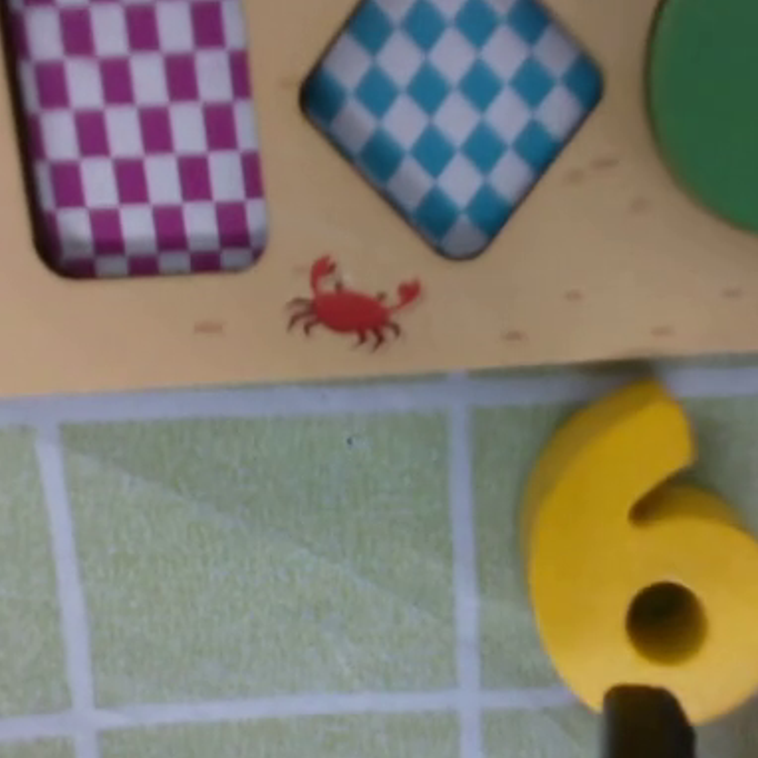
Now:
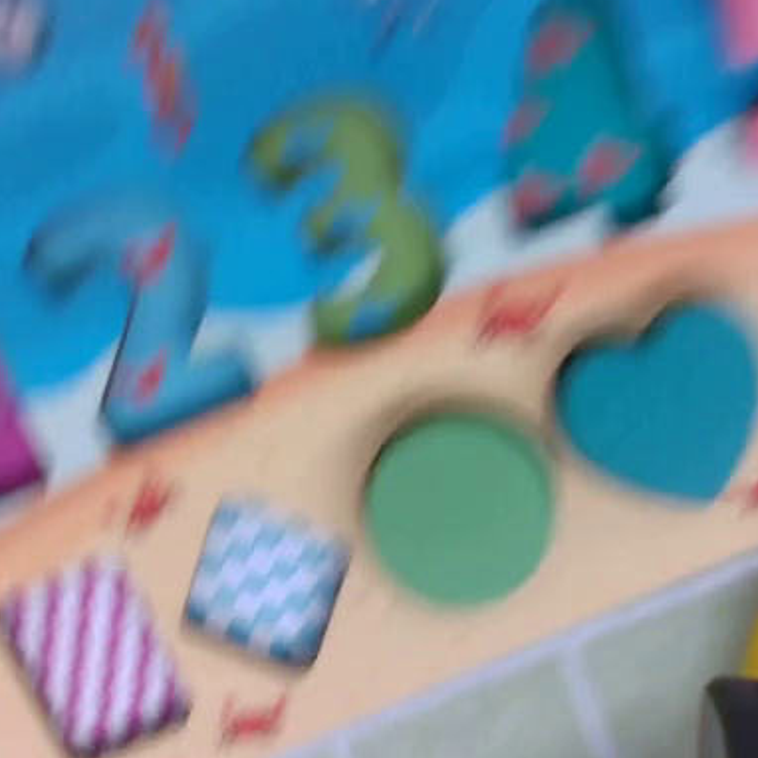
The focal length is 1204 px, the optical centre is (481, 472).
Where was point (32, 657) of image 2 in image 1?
[41, 56]
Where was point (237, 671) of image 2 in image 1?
[356, 219]
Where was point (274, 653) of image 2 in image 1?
[424, 216]
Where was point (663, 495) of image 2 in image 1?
out of view
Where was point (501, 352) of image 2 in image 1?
out of view
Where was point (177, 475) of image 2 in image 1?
out of view
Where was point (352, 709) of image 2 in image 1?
[512, 347]
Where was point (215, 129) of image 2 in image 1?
out of view
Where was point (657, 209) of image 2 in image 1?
out of view
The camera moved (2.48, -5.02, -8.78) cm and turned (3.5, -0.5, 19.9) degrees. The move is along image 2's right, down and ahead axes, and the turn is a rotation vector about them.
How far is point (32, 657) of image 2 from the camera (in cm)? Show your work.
Same point in image 1: (41, 56)
Lens distortion: small
With the camera's turn undone = (41, 56) rotated by (-3.5, 0.5, -19.9) degrees = (-41, 305)
Shift in y = 305 - 657 = -352 px
Pixels from centre = 305 - 472 = -167 px
Depth = (focal length * move down - pixels from centre * move ahead) / shift = (1204 * (-5.02) - (-167) * (-8.78)) / (-352) = (-6044.08 - 1466.26) / (-352) = -7510.34 / (-352) = 21.3 cm
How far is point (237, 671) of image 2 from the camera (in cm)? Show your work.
Same point in image 1: (356, 219)
Lens distortion: small
With the camera's turn undone = (356, 219) rotated by (-3.5, 0.5, -19.9) degrees = (302, 349)
Shift in y = 349 - 671 = -322 px
Pixels from centre = 349 - 472 = -123 px
Depth = (focal length * move down - pixels from centre * move ahead) / shift = (1204 * (-5.02) - (-123) * (-8.78)) / (-322) = (-6044.08 - 1079.94) / (-322) = -7124.02 / (-322) = 22.1 cm
